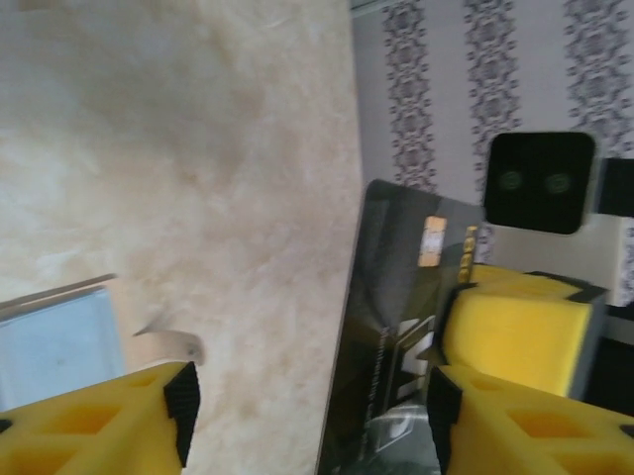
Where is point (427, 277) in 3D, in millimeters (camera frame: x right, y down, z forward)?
(26, 8, 86)

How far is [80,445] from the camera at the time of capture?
0.057m

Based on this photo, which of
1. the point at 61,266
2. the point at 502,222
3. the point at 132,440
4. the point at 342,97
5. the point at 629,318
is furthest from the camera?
the point at 342,97

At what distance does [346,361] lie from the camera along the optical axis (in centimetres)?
7.1

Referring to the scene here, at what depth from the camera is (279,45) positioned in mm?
438

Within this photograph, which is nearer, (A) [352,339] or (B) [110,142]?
(A) [352,339]

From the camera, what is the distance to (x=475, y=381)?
3.14 inches

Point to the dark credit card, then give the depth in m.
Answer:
(391, 317), 0.079 m

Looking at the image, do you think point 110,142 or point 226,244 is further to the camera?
point 226,244

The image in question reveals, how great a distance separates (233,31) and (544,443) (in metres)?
0.397

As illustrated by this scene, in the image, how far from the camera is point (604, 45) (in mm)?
538

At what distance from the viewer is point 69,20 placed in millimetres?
228

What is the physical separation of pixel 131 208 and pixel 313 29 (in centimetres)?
38.7

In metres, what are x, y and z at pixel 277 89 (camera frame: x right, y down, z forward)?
(-0.036, -0.167, 0.430)

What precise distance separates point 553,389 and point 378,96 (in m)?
0.671

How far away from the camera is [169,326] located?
0.922ft

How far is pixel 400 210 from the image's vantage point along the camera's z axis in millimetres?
74

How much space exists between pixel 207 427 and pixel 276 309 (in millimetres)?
133
